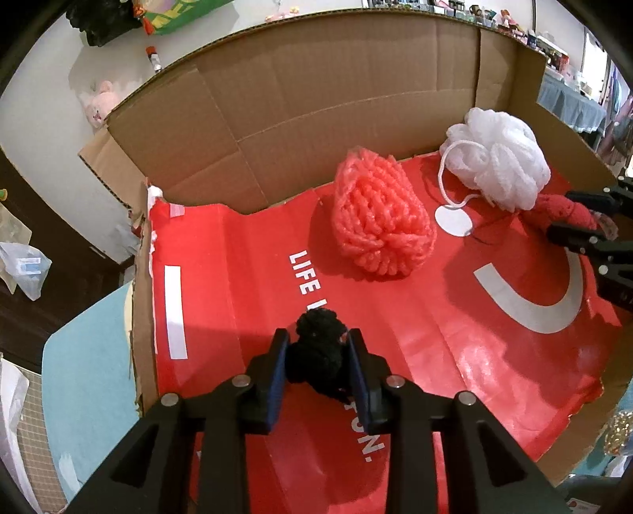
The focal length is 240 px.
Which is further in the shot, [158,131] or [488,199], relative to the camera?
[488,199]

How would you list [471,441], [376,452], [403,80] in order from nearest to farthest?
[471,441] → [376,452] → [403,80]

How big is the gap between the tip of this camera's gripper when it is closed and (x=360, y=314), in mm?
29

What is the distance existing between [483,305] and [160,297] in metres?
0.191

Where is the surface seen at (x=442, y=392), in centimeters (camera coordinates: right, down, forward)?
(6.9, 6.5, 10.9)

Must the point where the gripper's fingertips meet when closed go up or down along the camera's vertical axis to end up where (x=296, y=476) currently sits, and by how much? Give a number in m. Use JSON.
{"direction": "down", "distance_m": 0.073}

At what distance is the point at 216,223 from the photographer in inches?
6.36

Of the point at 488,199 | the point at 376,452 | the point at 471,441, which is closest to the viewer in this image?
the point at 471,441

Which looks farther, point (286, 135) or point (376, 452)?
point (286, 135)

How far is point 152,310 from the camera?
0.335 feet

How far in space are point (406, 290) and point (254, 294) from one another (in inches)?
3.77

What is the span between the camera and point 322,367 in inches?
3.94

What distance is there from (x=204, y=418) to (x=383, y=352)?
9.8 cm

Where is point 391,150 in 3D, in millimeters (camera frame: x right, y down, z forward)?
(63, -105, 180)

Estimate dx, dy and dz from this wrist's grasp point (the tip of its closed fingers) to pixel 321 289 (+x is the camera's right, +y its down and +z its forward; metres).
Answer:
(0.003, -0.025, 0.023)

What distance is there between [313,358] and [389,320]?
0.182 ft

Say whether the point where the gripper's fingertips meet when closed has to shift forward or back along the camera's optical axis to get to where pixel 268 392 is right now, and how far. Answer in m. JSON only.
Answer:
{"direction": "back", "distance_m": 0.057}

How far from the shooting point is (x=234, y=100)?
110 mm

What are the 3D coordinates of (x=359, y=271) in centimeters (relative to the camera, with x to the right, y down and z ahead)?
(2.7, -0.2, 15.3)

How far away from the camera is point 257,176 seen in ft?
0.543

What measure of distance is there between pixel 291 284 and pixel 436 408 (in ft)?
0.379

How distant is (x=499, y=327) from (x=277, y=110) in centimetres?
19.4

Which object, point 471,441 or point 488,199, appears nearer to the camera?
point 471,441

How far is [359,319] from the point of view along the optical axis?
0.456ft

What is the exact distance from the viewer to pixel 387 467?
0.097 metres

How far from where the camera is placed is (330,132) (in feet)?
0.499

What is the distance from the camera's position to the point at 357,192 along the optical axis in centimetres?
12.1
